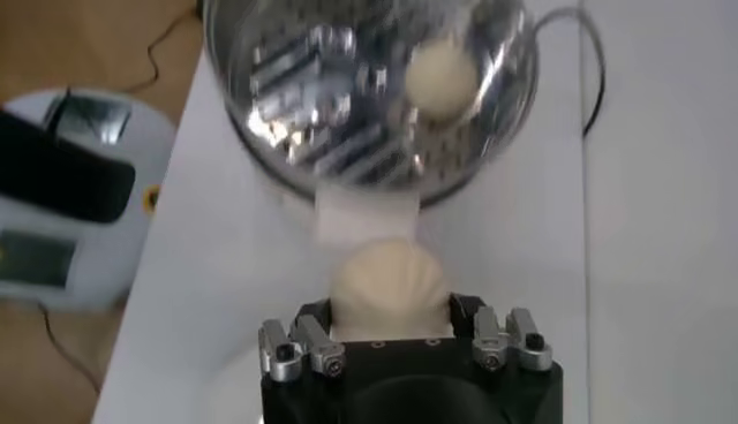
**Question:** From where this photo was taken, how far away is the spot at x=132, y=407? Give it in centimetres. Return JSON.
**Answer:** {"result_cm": 41.5}

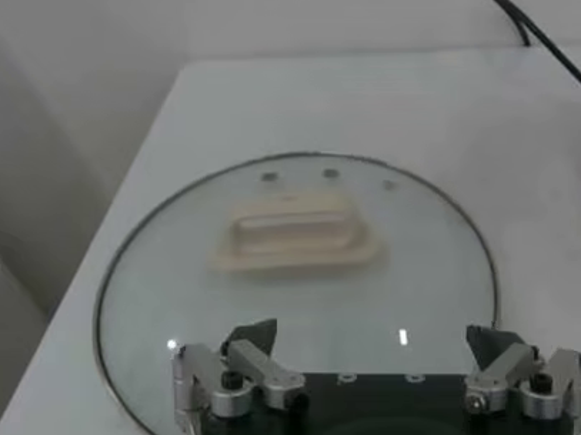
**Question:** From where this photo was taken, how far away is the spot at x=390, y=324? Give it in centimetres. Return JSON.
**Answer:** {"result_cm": 30.4}

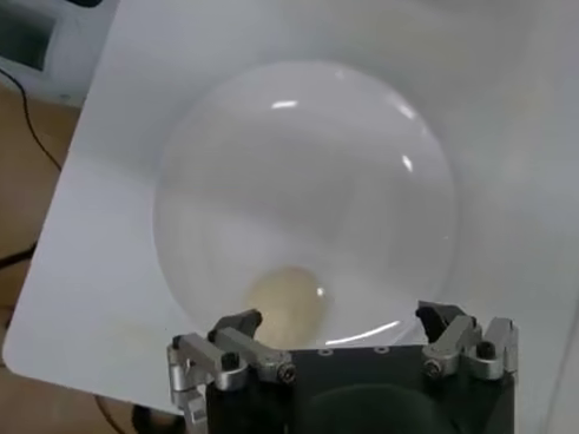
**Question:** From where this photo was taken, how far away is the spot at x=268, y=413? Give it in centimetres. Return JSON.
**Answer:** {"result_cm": 13.1}

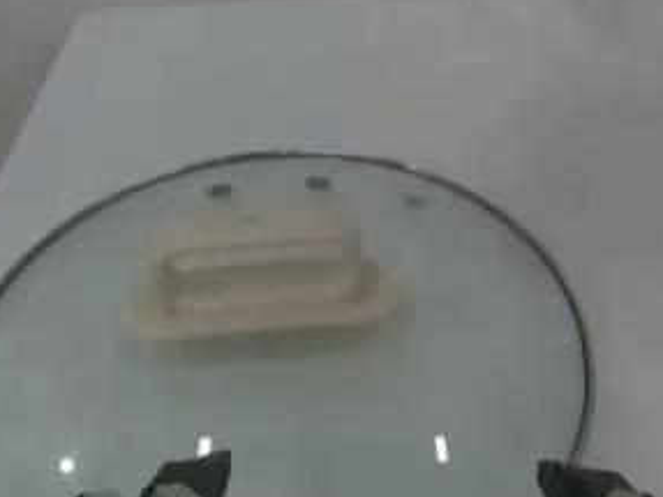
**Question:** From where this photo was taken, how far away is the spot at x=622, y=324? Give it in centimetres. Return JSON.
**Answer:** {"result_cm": 34.9}

